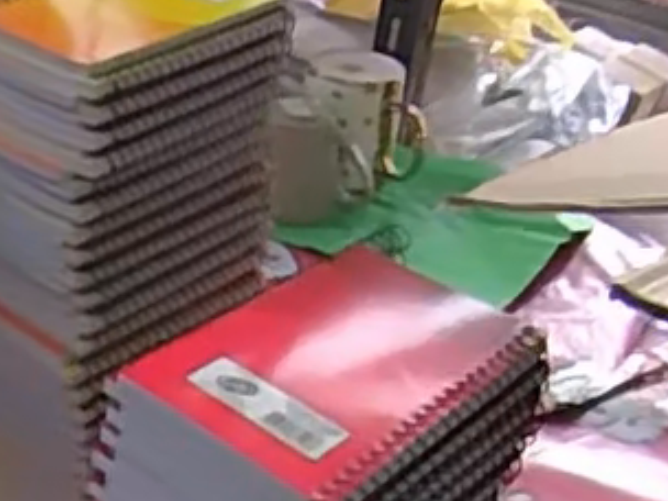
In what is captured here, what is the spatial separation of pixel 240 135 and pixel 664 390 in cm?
38.7

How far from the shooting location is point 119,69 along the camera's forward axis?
0.528 metres

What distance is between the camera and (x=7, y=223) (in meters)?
0.577

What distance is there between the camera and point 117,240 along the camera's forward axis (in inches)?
22.39

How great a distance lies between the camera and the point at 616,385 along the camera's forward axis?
880mm

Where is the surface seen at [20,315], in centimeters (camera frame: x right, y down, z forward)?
(-14.2, 3.0, 59.6)

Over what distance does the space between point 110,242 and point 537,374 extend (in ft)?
0.642

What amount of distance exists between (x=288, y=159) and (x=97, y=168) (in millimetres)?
503

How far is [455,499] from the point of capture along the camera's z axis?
464mm

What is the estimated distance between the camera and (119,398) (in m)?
0.418

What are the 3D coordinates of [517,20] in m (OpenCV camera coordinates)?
(0.219, -0.277, 1.620)

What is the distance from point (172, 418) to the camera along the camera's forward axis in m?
0.408

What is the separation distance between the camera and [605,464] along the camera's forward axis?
2.654ft

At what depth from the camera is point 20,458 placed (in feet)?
2.119

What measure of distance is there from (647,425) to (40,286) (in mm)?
419

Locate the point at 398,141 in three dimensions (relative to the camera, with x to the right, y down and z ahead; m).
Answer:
(0.052, -0.088, 1.083)
